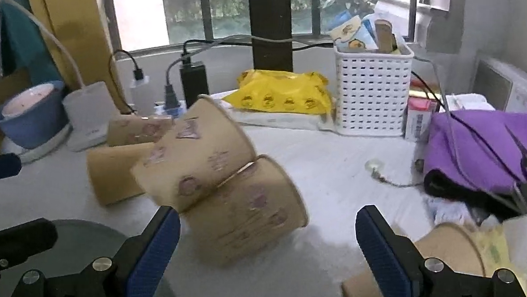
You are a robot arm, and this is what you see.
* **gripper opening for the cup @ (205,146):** 5.6 cm
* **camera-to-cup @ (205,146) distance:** 19.4 cm
